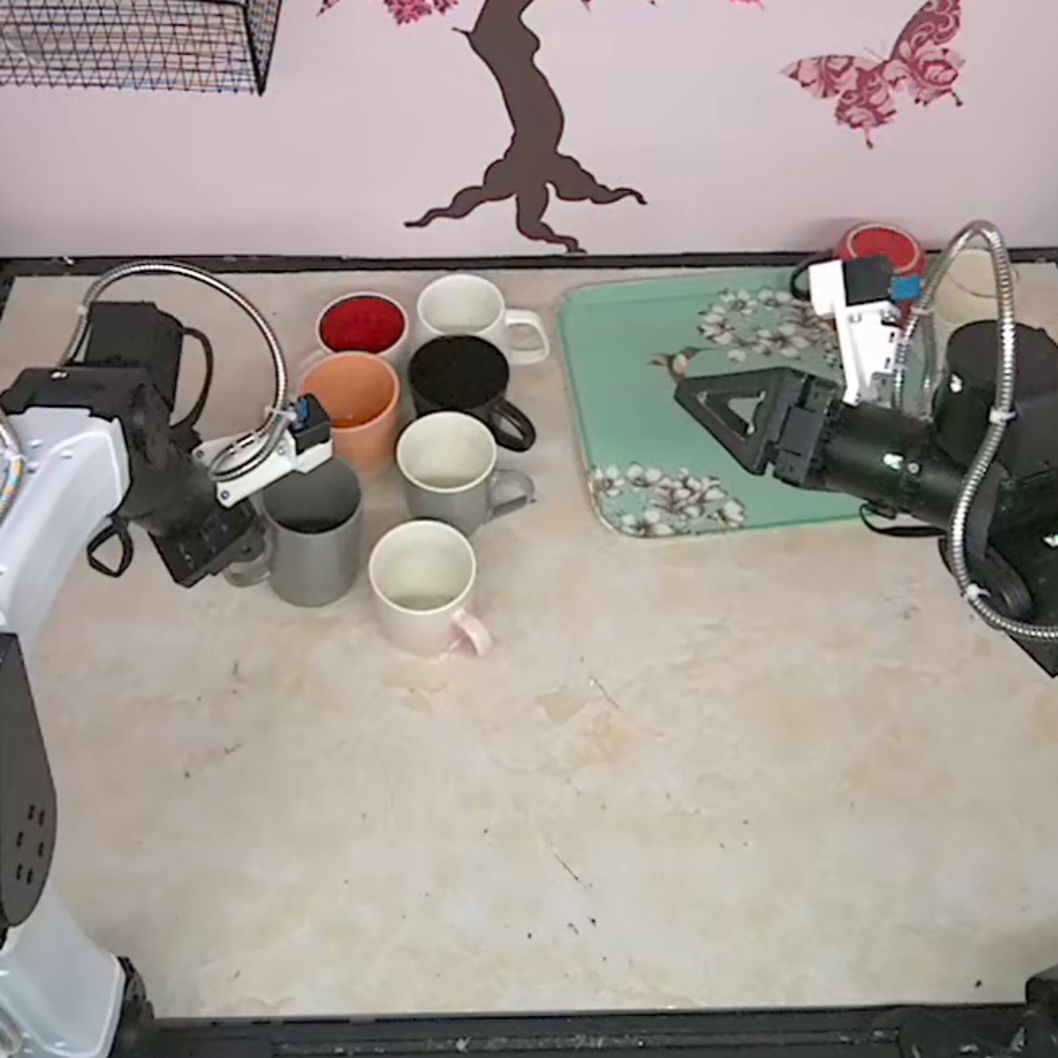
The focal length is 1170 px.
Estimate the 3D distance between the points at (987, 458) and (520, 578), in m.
0.48
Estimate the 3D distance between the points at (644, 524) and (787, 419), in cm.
36.4
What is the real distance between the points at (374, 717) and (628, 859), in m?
0.22
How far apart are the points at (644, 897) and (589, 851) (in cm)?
4.9
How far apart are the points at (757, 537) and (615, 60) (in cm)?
46.0
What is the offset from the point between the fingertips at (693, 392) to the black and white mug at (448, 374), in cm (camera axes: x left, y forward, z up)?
16.8, 25.0, 1.1
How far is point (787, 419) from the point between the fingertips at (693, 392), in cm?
9.4
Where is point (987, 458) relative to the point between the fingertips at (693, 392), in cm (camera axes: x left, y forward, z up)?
-12.4, -16.2, -3.1
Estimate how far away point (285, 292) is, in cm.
120.4
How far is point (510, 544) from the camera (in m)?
1.02
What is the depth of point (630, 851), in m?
0.86
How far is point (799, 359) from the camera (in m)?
1.15
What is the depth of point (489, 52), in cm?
109.8
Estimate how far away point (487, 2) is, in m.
1.06
